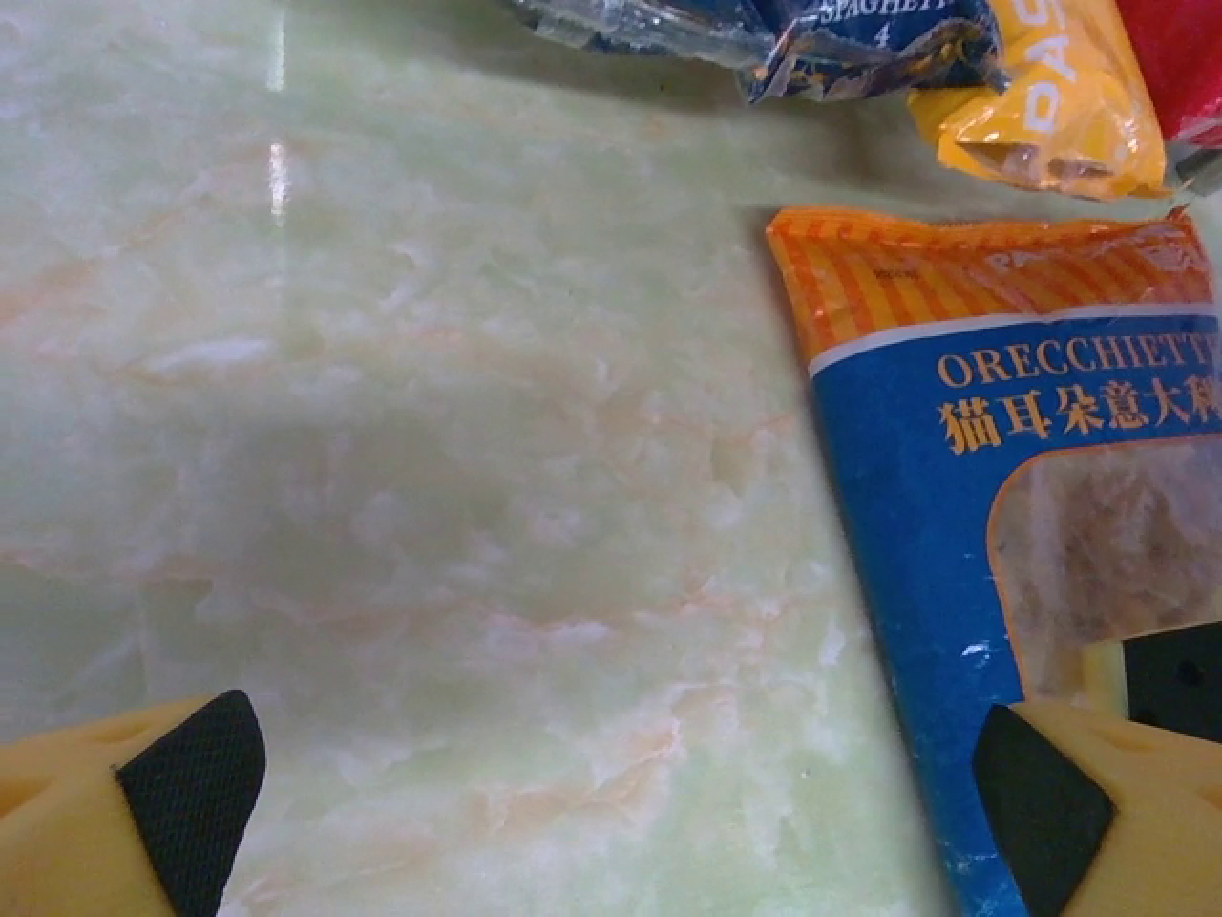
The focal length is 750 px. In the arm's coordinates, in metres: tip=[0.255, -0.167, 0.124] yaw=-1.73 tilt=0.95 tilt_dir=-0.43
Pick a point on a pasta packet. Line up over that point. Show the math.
Pasta packet: pixel (1072, 128)
Spot straight below the gripper: (466, 727)
Error right in the picture ≈ 0.147 m
Error up in the picture ≈ 0.165 m
Picture right, in the arm's axes = (cos(yaw), sin(yaw)) = (cos(-1.73), sin(-1.73)) = (-0.159, -0.987)
Picture up, in the arm's axes = (-sin(yaw), cos(yaw)) = (0.987, -0.159)
Move = error right × picture right + error up × picture up = 0.147 × (-0.159, -0.987) + 0.165 × (0.987, -0.159) = (0.139, -0.171) m
Goal = tip + move = (0.255, -0.167) + (0.139, -0.171) = (0.394, -0.338) m
Length of the move = √(0.139² + (-0.171)²) = 0.220 m
Lined up already (within 0.02 m)? 0.220 ≥ 0.02, so no
